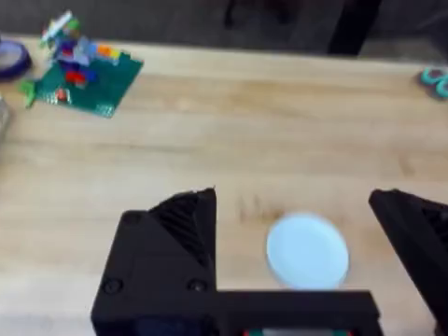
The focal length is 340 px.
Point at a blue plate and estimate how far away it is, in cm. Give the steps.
Position in the image: (307, 249)
Edges: (266, 251), (347, 251)
Span in pixels = 347 - 266 = 81 px
Real span ≈ 11.5 cm
Distance from the camera = focal length · real span / span in pixels = 340 · 11.5 / 81 = 48.3 cm
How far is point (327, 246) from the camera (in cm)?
48.4
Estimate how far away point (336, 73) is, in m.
0.717
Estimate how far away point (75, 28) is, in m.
0.600
